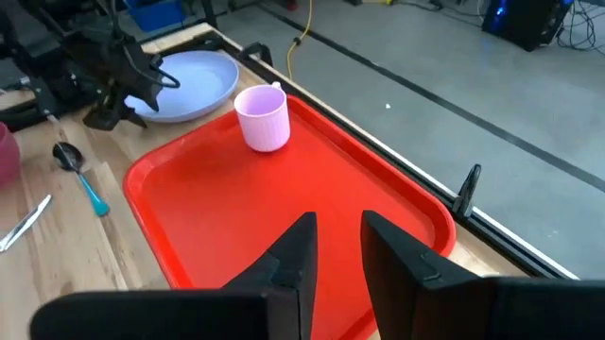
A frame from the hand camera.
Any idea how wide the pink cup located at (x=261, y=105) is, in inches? Somewhere near 3.1 in.
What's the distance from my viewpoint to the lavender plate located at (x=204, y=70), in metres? I'd say 0.734 m.
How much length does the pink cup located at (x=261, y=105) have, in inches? It's 4.5 in long.
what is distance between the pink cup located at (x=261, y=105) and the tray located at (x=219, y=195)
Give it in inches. The distance is about 6.8 in.
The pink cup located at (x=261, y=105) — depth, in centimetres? Approximately 53.7 cm.
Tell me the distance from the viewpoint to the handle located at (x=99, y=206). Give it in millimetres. I'd say 486 mm.
